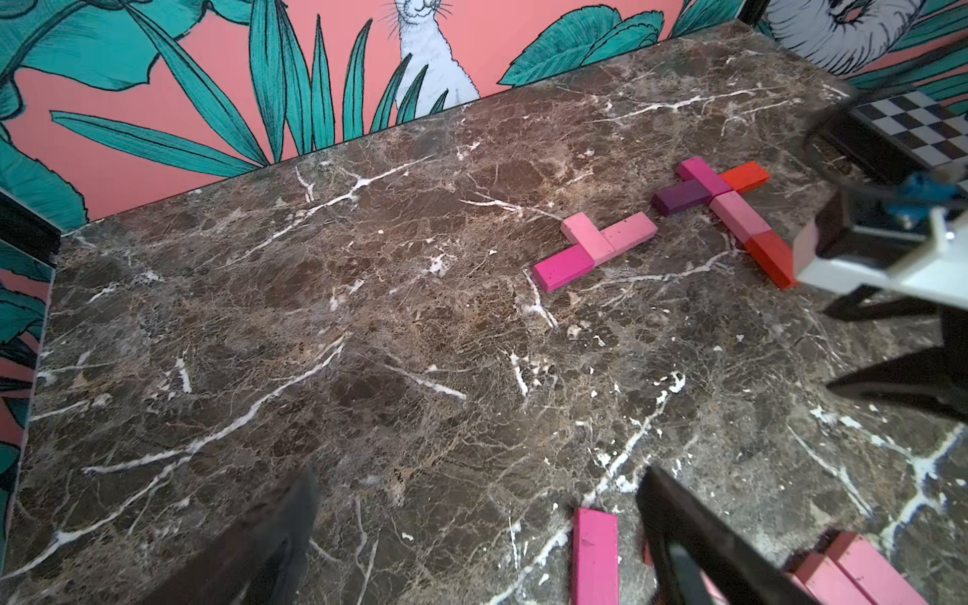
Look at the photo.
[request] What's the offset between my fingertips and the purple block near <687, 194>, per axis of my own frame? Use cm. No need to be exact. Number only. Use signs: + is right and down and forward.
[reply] (26, 0, 35)
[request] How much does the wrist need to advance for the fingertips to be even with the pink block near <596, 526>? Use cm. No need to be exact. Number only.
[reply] 9
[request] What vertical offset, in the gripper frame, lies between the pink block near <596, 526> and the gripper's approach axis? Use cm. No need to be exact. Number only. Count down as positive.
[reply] 17
